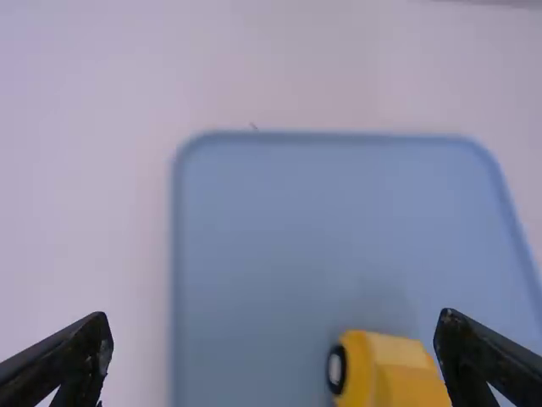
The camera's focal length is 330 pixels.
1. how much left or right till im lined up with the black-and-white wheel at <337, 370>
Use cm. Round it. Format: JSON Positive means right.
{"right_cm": 4}
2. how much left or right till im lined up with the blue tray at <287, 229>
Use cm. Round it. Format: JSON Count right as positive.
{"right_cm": 1}
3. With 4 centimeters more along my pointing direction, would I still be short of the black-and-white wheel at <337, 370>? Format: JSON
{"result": true}
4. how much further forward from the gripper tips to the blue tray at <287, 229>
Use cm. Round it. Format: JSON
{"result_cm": 14}
